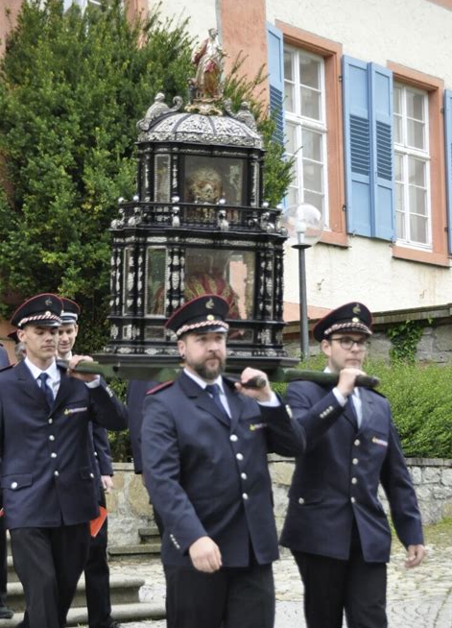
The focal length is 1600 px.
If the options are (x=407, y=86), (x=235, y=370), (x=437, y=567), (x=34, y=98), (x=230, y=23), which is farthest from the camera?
(x=407, y=86)

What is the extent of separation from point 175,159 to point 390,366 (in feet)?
18.1

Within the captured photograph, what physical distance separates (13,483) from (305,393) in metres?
1.56

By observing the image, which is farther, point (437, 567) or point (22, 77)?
point (22, 77)

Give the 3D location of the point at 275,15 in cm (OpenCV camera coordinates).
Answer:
(64, -383, 2059)

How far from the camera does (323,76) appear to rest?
21.9 metres

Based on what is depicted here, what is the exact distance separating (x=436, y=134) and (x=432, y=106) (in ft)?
1.44

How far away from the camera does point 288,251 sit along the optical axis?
20.1m

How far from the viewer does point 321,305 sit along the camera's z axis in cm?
2084

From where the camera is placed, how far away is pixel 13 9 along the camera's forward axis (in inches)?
647

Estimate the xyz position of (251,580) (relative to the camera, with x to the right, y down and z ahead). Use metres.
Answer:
(0.10, 1.00, 6.04)

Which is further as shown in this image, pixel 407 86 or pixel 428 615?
pixel 407 86

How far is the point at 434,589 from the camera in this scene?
10.7 metres

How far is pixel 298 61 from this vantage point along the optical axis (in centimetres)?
2165

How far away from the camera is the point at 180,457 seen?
6.09 meters

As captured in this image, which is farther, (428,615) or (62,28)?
(62,28)

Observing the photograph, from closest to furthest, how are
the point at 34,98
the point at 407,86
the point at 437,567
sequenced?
1. the point at 437,567
2. the point at 34,98
3. the point at 407,86

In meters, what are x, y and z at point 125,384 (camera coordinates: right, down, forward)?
(-0.87, 0.61, 13.85)

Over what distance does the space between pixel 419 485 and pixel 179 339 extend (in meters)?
7.77

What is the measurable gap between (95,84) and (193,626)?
34.6 ft

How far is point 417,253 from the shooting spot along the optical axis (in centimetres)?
2267

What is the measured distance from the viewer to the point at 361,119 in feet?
71.8

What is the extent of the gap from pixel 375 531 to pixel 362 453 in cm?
34
